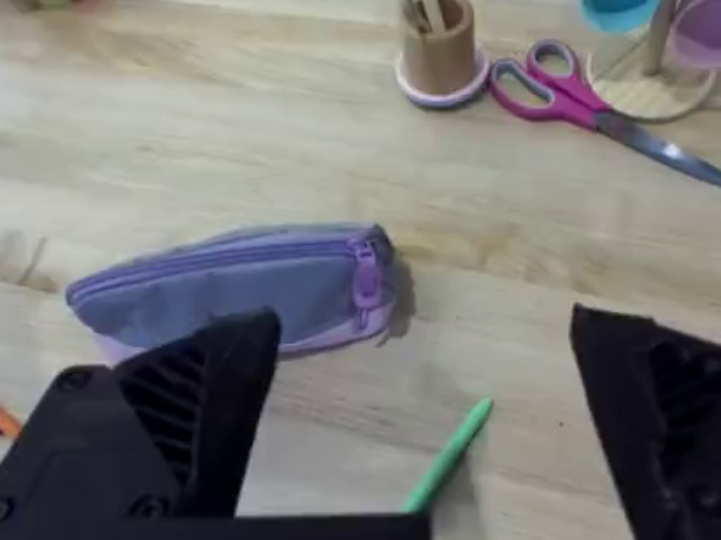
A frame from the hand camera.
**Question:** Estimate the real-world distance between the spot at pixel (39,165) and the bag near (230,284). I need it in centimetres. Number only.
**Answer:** 30.3

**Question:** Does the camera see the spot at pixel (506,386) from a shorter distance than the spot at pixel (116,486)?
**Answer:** Nope

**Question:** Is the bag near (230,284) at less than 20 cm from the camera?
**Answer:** Nope

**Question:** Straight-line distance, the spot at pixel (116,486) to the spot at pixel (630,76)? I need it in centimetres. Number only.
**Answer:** 49.9

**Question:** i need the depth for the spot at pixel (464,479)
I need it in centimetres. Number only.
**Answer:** 40.1

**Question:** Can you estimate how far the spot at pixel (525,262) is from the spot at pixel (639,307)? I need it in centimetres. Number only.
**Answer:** 8.5

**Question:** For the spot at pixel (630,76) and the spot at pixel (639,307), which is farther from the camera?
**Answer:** spot at pixel (630,76)

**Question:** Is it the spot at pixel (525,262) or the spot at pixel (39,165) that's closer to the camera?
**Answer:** spot at pixel (525,262)

